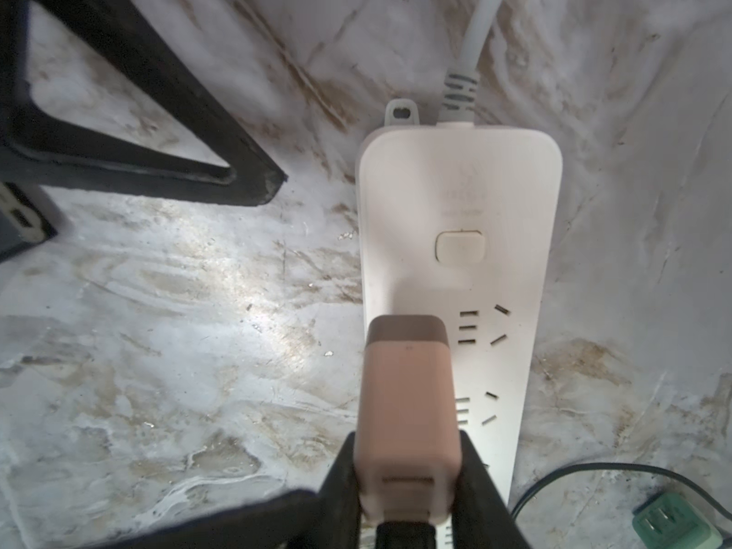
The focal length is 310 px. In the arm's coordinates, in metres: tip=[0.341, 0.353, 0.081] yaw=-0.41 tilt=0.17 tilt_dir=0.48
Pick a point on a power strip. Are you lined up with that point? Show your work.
Power strip: at (458, 185)
Where the gripper would land: (409, 447)
Error right in the picture: about 0.018 m
Error up in the picture: about 0.071 m
Picture right, in the arm's axes = (cos(yaw), sin(yaw)) = (cos(-0.41), sin(-0.41)) = (0.917, -0.399)
Picture up, in the arm's axes = (-sin(yaw), cos(yaw)) = (0.399, 0.917)
Move = error right * picture right + error up * picture up = 0.018 * (0.917, -0.399) + 0.071 * (0.399, 0.917) = (0.045, 0.058) m
Goal = tip + move = (0.341, 0.353) + (0.045, 0.058) = (0.386, 0.411) m
Distance to move = sqrt(0.045^2 + 0.058^2) = 0.073 m
Lined up (within 0.02 m)? 0.073 >= 0.02, so no
